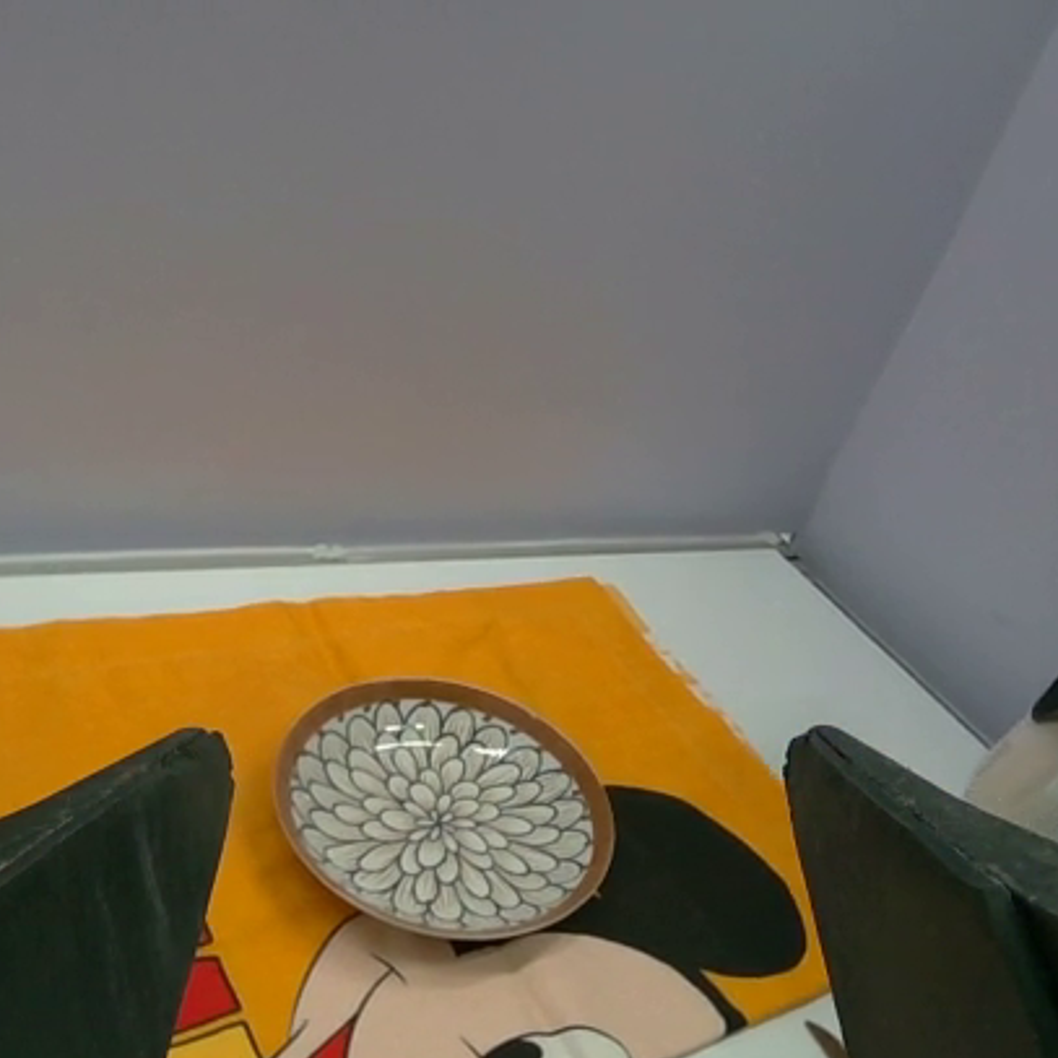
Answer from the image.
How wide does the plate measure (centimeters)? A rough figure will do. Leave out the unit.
20
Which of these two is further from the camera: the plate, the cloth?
plate
